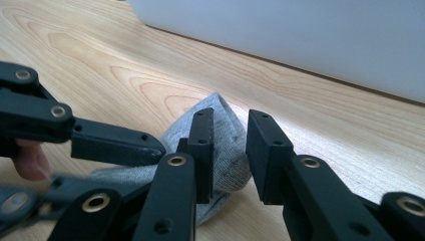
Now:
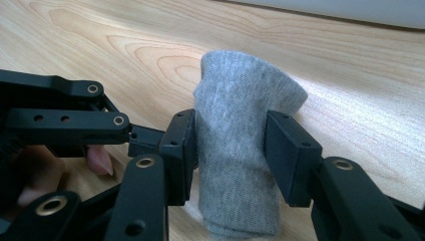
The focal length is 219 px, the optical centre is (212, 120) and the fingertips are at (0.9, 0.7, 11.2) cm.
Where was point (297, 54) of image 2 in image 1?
[314, 112]
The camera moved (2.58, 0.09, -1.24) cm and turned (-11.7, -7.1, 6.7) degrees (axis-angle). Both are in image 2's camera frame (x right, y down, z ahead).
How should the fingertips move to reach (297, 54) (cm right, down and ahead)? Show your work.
In image 1: (314, 112)
Lens distortion: small
With the camera's turn undone = (314, 112) rotated by (11.7, 7.1, -6.7) degrees = (349, 49)
Shift in x = 349 − 297 = 52 px
Pixels from centre = 349 − 212 = 137 px
Depth = (focal length × move right − pixels from centre × move ahead) ÷ shift = (219 × 2.58 − 137 × (-1.24)) ÷ 52 = (565.02 − (-169.88)) ÷ 52 = 734.9 ÷ 52 = 14.1 cm
Right of the camera = (x − centre x) × depth ÷ focal length = (297 − 212) × 14.1 ÷ 219 = 5.5 cm
Down from the camera = (y − centre y) × depth ÷ focal length = (54 − 120) × 14.1 ÷ 219 = -4.2 cm
Offset = (right, down, depth) − fingertips = (5.5, -4.2, 14.1) − (0.9, 0.7, 11.2) = (4.6, -4.9, 2.9) cm
Between the fingers? no
